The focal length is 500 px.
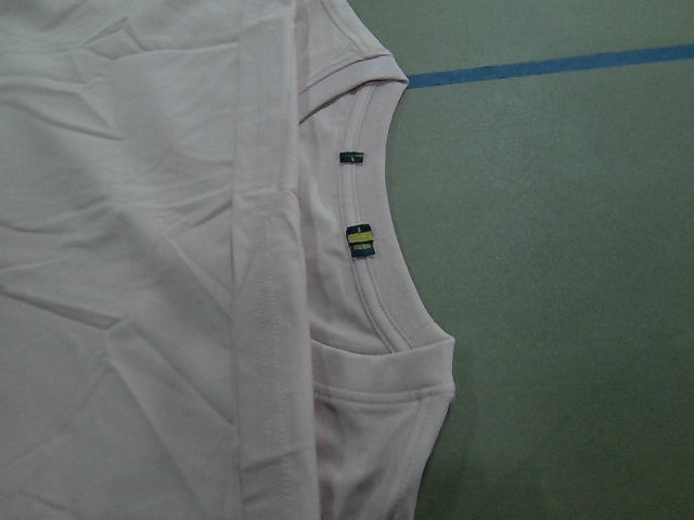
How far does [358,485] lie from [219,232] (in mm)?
137

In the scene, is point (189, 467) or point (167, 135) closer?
point (189, 467)

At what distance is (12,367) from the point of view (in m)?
0.24

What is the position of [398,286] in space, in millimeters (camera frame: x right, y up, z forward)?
(23, -13, 230)

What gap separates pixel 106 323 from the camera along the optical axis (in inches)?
9.45

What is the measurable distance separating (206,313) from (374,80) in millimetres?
160

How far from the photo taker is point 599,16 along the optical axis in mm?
288

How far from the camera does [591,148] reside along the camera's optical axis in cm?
25.0

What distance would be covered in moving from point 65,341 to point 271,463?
0.12 metres

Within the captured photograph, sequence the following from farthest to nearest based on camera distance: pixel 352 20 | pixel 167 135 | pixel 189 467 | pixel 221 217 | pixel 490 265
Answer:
pixel 352 20 > pixel 167 135 > pixel 221 217 > pixel 490 265 > pixel 189 467

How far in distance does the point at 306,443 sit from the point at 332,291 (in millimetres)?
68

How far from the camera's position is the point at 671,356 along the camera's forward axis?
20.2 cm

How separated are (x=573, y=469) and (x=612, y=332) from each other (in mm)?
59

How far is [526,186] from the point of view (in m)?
0.24

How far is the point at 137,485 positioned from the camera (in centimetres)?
20.5

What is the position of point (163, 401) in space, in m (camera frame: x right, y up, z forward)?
(-0.081, -0.063, 0.220)

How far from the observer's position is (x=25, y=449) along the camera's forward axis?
0.716 feet

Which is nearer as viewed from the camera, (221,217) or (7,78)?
(221,217)

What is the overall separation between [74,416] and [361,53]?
0.24 metres

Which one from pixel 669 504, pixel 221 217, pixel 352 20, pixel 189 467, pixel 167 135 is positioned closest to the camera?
pixel 669 504

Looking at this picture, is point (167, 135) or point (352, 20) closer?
point (167, 135)

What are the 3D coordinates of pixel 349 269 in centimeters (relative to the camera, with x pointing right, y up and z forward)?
(0.1, -0.5, 23.7)

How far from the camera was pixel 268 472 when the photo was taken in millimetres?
196
